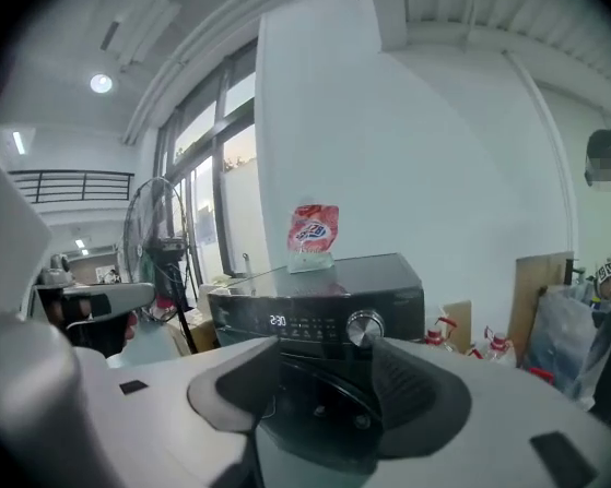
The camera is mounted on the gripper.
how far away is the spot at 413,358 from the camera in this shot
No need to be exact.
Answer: 0.05 m
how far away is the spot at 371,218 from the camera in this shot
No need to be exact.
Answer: 0.98 m
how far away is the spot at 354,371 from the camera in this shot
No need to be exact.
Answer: 0.26 m
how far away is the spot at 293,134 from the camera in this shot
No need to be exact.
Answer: 1.19 m
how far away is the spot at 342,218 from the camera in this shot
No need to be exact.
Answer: 1.06 m
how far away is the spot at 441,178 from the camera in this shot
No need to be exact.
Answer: 0.78 m
